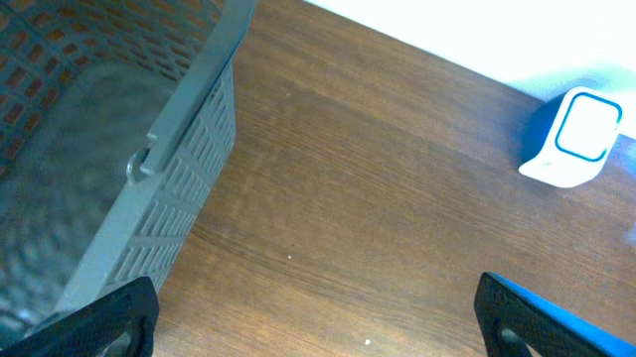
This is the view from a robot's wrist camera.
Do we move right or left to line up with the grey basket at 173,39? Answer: left
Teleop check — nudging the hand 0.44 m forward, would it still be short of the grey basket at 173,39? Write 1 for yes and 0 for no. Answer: 0
